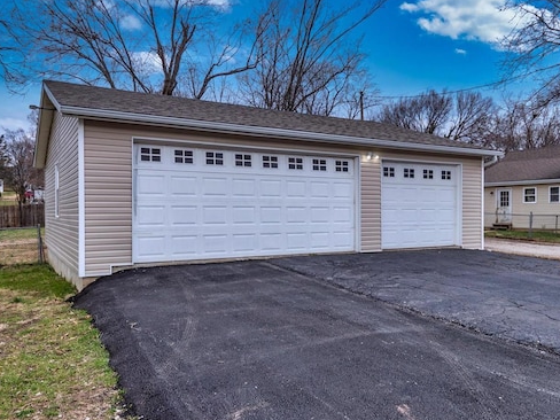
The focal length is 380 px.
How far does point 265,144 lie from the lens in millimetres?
7845

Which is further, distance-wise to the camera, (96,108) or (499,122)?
(499,122)

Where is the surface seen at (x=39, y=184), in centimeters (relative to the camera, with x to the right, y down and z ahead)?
(-2169, -232, 3428)

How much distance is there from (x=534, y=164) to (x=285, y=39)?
15.7 meters

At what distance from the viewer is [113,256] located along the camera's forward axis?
257 inches

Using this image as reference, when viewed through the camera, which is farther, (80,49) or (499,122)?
(499,122)

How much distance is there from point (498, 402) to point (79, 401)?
2.87 m

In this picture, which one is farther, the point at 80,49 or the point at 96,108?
the point at 80,49

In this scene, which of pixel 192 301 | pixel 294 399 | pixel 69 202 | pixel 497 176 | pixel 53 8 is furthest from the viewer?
pixel 497 176

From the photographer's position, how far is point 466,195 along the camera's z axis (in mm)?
10265

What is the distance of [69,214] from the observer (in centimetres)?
738

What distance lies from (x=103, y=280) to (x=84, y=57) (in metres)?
14.1

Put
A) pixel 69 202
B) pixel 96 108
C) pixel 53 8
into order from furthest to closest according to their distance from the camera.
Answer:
pixel 53 8
pixel 69 202
pixel 96 108

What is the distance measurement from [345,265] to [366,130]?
167 inches

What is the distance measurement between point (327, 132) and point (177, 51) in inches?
515

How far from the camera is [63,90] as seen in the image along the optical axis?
25.0ft

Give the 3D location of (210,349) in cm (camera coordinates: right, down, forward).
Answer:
(-64, 128, 347)

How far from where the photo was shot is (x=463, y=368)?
9.87 feet

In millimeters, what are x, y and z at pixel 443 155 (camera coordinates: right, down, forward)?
(4248, -1414, 9919)

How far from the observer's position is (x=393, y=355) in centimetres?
329

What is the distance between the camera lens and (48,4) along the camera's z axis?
560 inches

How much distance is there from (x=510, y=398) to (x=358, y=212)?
638 centimetres

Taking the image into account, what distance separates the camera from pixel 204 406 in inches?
98.5
